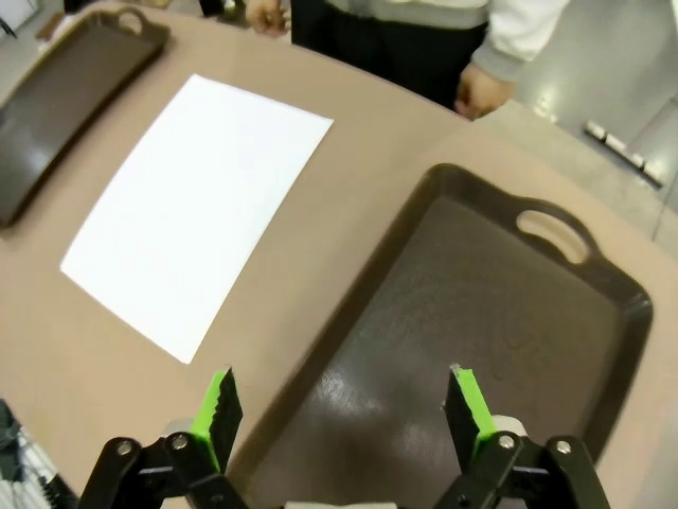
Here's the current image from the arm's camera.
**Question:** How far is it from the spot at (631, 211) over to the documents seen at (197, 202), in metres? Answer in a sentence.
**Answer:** The actual distance between the spot at (631, 211) and the documents seen at (197, 202) is close to 1.792 metres.

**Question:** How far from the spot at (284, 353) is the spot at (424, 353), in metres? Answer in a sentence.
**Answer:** The distance from the spot at (424, 353) to the spot at (284, 353) is 0.124 metres.

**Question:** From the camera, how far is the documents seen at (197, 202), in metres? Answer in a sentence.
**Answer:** In this image, the depth of the documents seen at (197, 202) is roughly 0.381 metres.

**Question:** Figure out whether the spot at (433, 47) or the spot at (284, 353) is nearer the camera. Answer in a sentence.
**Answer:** Between the spot at (284, 353) and the spot at (433, 47), the one closer to the camera is the spot at (284, 353).

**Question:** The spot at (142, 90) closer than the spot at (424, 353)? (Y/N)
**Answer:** N.

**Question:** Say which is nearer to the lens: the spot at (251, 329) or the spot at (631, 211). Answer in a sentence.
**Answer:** Out of the spot at (251, 329) and the spot at (631, 211), closest to the camera is the spot at (251, 329).

